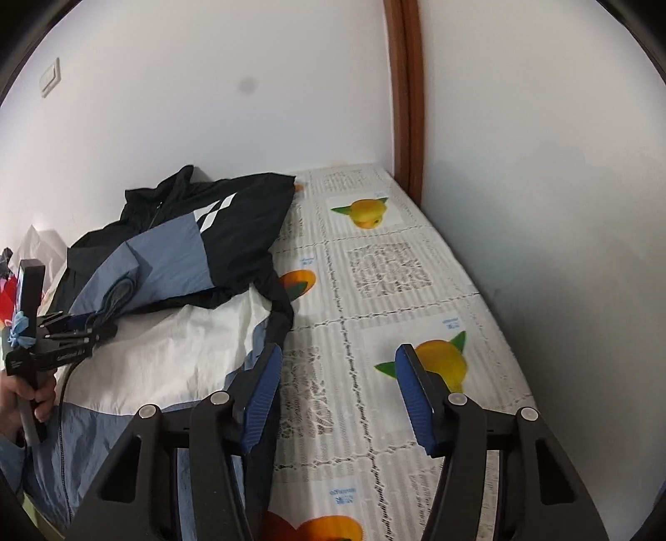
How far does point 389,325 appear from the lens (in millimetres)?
222

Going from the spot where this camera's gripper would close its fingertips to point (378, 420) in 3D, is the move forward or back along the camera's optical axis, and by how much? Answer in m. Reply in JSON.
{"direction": "forward", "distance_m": 0.036}

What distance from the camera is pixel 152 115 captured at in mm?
342

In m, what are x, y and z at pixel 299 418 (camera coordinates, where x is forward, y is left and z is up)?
(0.171, 0.029, -0.100)

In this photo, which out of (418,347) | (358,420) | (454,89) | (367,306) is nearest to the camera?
(358,420)

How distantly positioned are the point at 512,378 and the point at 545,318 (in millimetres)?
117

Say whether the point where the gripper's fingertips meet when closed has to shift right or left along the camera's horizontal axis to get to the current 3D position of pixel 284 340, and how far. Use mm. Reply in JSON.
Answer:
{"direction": "left", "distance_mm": 48}

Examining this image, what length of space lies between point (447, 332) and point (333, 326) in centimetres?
10.2

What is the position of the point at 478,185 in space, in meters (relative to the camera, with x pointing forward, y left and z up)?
(0.312, -0.202, 0.141)

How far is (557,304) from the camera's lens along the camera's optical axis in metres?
0.203

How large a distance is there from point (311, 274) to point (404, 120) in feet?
1.239

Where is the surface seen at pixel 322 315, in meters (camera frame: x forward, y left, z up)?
(0.236, 0.015, -0.030)

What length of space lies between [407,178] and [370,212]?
22.8cm

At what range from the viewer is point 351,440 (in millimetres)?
157

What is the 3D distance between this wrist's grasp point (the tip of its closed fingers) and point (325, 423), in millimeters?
76

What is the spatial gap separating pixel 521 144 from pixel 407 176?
32.0cm

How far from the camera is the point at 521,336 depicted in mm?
274

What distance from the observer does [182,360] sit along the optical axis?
201mm

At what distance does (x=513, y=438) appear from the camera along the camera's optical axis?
55mm

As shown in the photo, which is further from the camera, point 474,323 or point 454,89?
point 454,89

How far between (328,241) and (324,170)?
0.817ft

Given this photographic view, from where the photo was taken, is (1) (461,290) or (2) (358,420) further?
(1) (461,290)

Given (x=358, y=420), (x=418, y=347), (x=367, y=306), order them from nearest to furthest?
(x=358, y=420), (x=418, y=347), (x=367, y=306)

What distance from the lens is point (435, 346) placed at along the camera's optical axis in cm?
20.1

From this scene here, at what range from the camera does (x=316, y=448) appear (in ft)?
0.505

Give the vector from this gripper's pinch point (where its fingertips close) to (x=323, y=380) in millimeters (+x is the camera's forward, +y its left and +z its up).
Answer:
(63, 13, -40)
